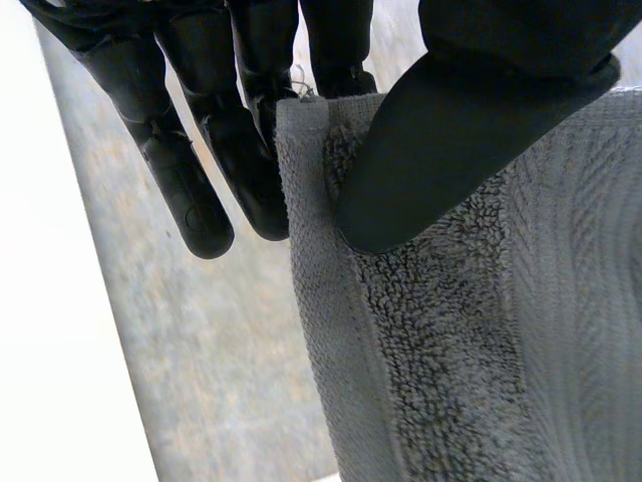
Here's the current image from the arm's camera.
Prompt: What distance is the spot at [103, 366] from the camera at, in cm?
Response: 60.4

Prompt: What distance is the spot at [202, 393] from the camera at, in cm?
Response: 65.9

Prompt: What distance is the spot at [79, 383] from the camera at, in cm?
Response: 55.8

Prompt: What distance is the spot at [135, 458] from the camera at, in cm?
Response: 59.2

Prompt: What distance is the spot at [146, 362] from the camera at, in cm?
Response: 66.0

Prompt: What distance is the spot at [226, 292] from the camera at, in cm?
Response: 67.3

